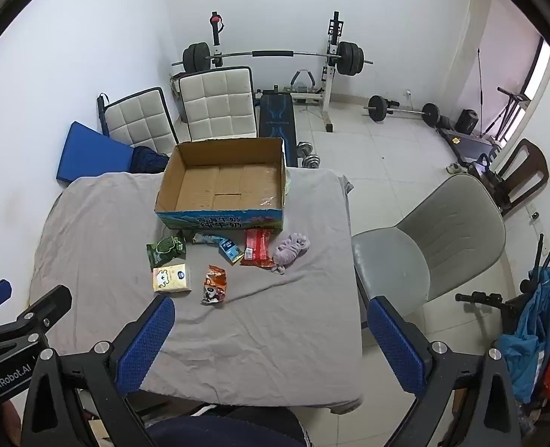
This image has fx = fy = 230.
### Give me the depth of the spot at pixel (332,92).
2.18 metres

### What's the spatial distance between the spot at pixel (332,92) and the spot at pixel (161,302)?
2.63 metres

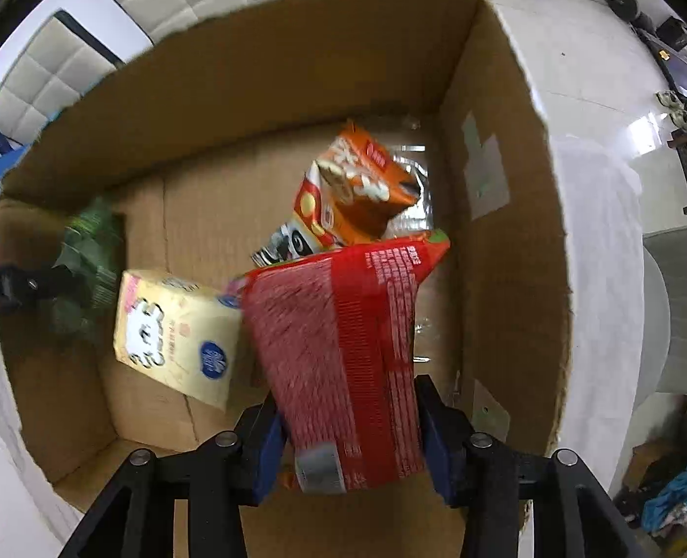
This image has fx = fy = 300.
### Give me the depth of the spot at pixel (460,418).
0.08 metres

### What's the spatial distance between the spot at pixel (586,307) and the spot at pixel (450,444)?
0.18 metres

